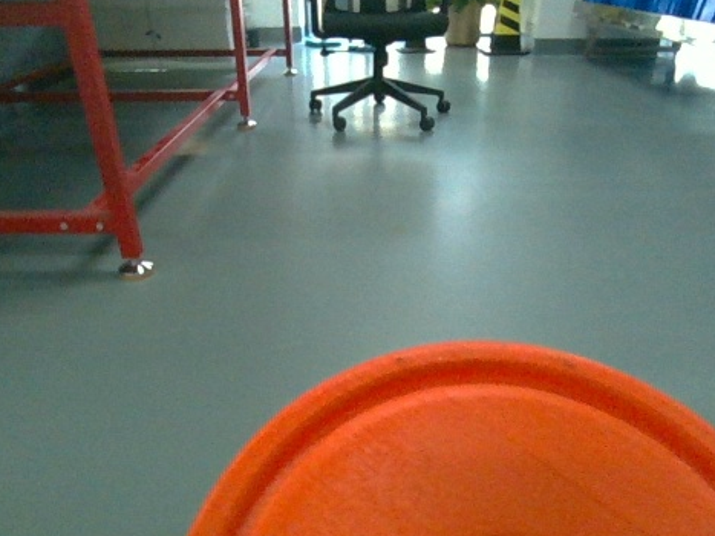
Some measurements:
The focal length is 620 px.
Based on this photo, what's the distance between the spot at pixel (89, 71) and the spot at pixel (596, 484)?
(A) 133.1 centimetres
(B) 456.9 centimetres
(C) 246.6 centimetres
(D) 846.3 centimetres

(A)

distance camera the spot at pixel (75, 5)
(A) 116.8 centimetres
(B) 277.1 centimetres
(C) 179.9 centimetres

(A)

Guess how far the spot at pixel (245, 500) is from the lens.
(A) 2.9 centimetres
(B) 4.8 centimetres
(C) 8.2 centimetres

(C)

Find the distance between the spot at pixel (596, 484) and the camera.
(A) 3.6 centimetres
(B) 5.3 centimetres
(C) 7.7 centimetres

(C)

The spot at pixel (150, 285) is how far from the spot at pixel (339, 461)?
(A) 139.6 centimetres
(B) 635.9 centimetres
(C) 383.6 centimetres
(D) 231.4 centimetres

(A)

